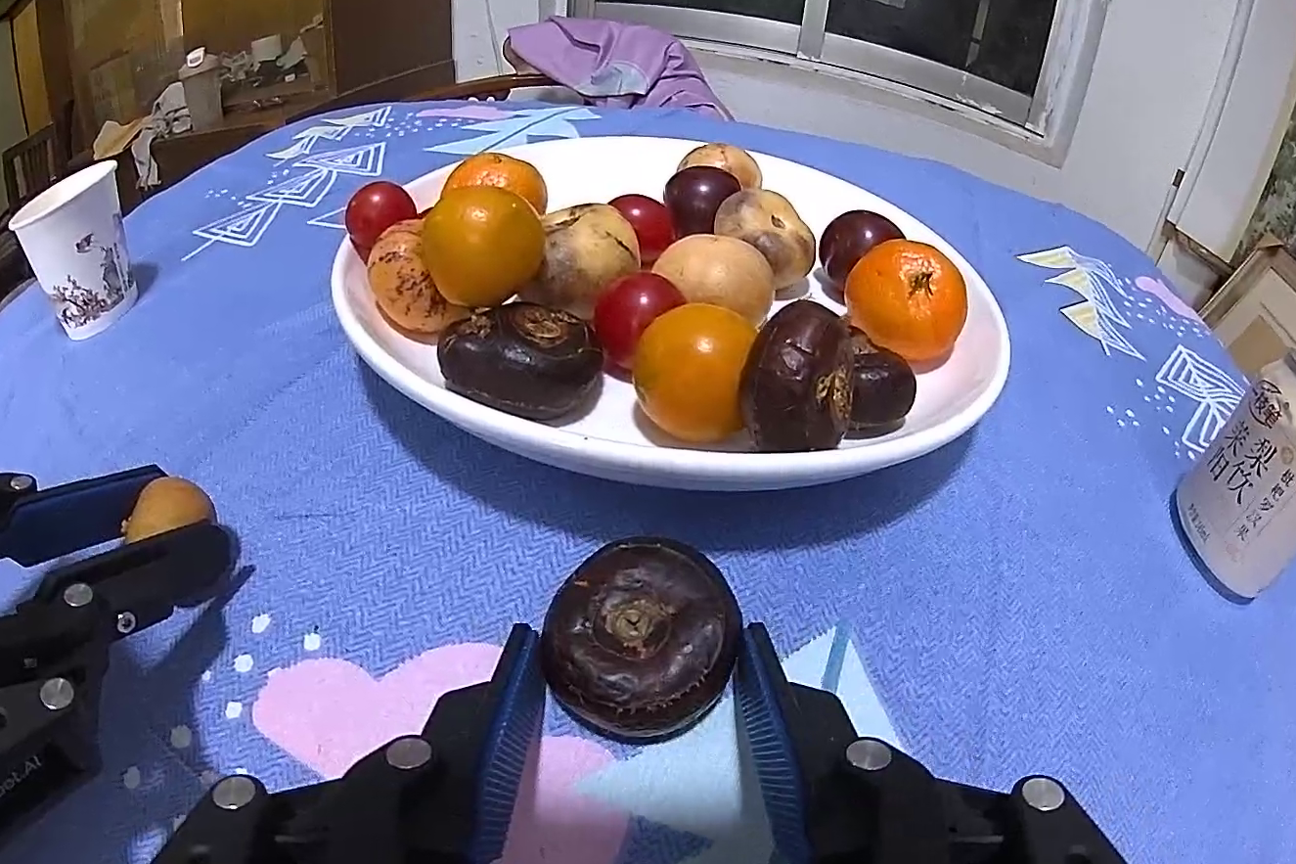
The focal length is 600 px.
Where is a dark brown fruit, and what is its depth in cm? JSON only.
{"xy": [531, 361], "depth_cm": 15.7}
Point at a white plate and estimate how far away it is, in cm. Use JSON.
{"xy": [607, 445], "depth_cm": 12.8}
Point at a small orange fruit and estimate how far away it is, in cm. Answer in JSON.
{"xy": [488, 167], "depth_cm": 22.0}
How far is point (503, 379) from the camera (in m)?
0.156
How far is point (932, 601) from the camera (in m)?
0.152
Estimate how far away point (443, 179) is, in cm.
24.7
